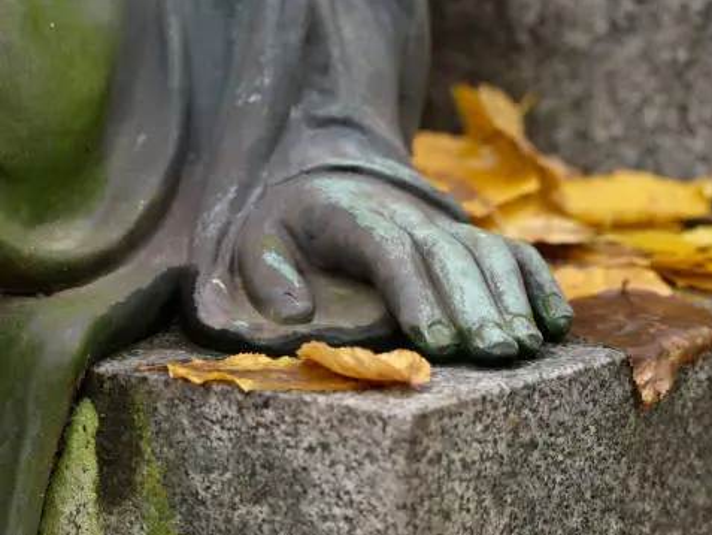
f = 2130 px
Prompt: Whats the length of the orange leaf at pixel (308, 369)
[a] 0.16m [b] 0.10m [c] 0.06m
Response: b

